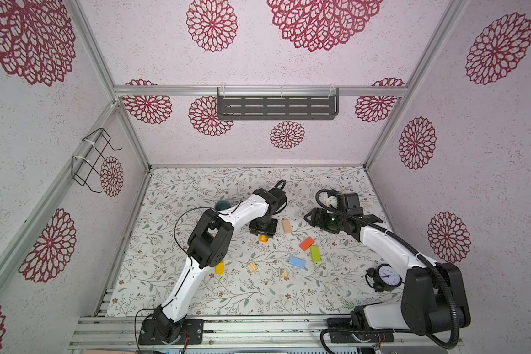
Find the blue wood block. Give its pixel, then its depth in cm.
(294, 261), 90.4 cm
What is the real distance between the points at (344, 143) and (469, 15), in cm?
58.6
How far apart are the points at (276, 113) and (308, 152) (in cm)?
36.2
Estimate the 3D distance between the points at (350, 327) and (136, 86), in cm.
117.6
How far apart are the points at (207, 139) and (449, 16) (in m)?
0.99
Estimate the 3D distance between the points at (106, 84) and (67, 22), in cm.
21.1
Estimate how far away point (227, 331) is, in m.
0.77
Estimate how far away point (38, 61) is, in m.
0.62
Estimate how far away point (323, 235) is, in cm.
98.4
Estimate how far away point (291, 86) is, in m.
0.95
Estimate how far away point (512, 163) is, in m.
0.60
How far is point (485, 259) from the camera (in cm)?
66.8
